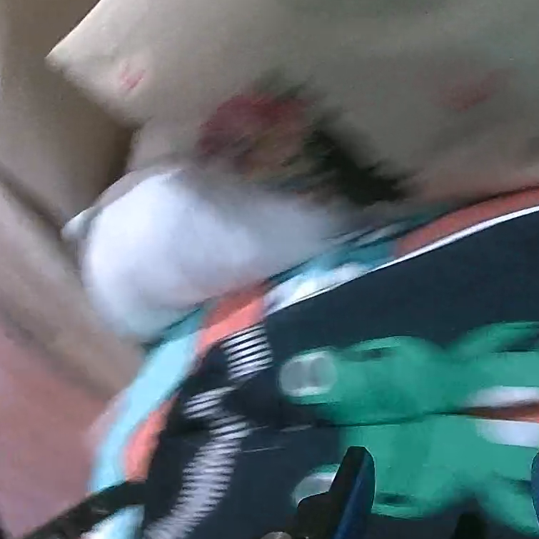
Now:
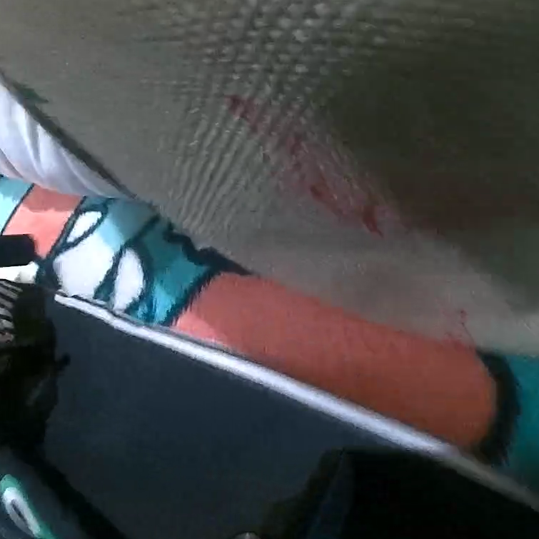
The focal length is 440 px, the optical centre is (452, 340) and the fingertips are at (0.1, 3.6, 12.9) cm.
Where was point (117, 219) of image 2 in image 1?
[318, 265]
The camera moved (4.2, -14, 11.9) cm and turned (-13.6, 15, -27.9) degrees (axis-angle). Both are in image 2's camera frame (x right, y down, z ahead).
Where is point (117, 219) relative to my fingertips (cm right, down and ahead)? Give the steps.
Match in image 1: (318, 265)
Lens distortion: too large to triangulate
Depth by eye ≈ 19.2 cm
Right of the camera ≈ -19.4 cm
Down from the camera ≈ -7.0 cm
Offset = (right, down, depth) − fingertips = (-19.4, -7.0, 19.2) − (0.1, 3.6, 12.9) = (-19.5, -10.6, 6.3) cm
Between the fingers? no
